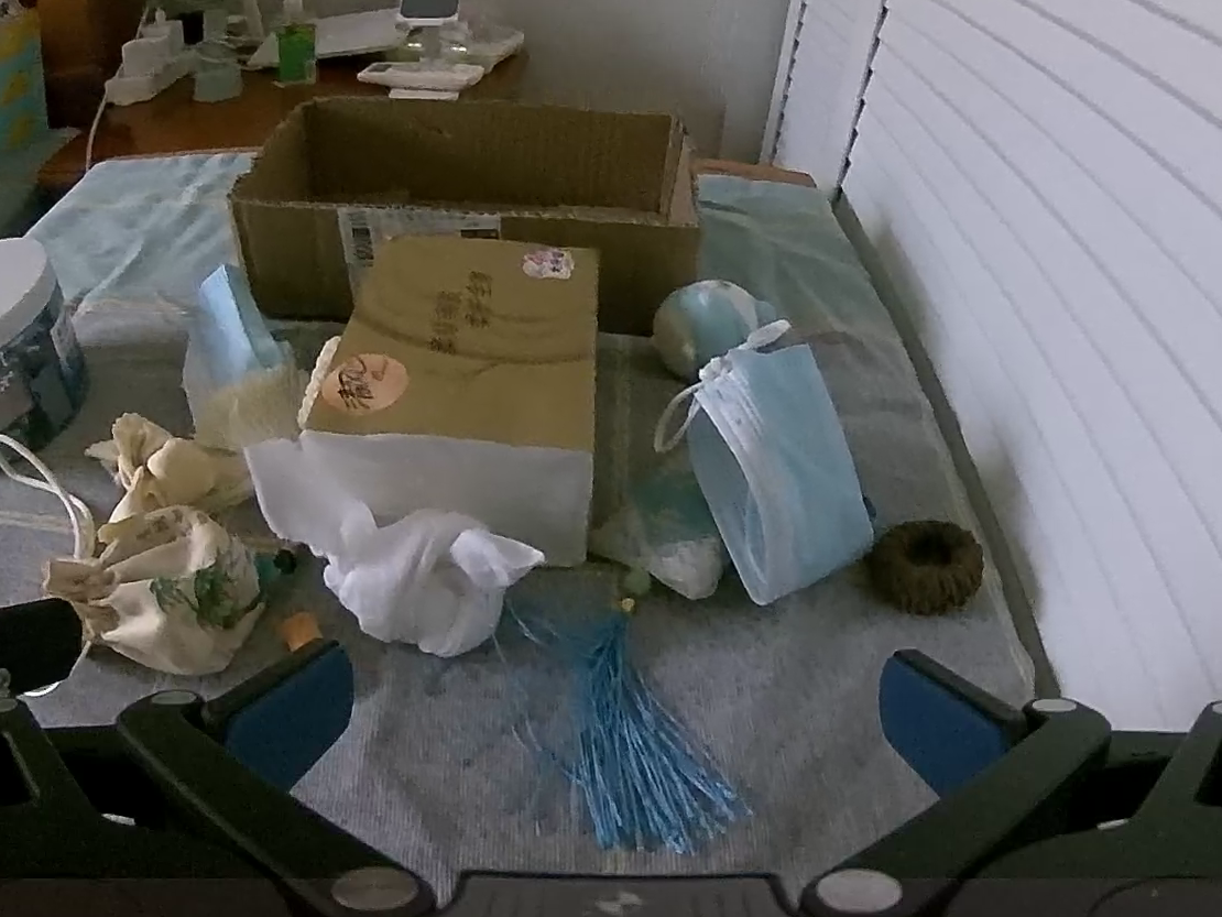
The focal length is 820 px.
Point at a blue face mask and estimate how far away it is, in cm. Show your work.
Position in the image: (772, 459)
Endpoints: (710, 362), (839, 567)
Apparent span = √((839 - 710)² + (567 - 362)²) = 242 px
Physical span ≈ 8.5 cm
Depth = focal length · physical span / apparent span = 820 · 8.5 / 242 = 28.8 cm
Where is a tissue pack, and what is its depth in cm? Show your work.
Position in the image: (455, 400)
Endpoints: (320, 383), (593, 408)
Apparent span = √((593 - 320)² + (408 - 383)²) = 274 px
Physical span ≈ 9.2 cm
Depth = focal length · physical span / apparent span = 820 · 9.2 / 274 = 27.5 cm
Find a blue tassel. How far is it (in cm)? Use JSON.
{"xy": [650, 787], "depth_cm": 23.0}
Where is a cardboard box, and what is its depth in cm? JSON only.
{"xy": [350, 176], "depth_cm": 45.5}
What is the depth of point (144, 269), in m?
0.41
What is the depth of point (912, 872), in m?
0.06
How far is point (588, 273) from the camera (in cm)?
32.8
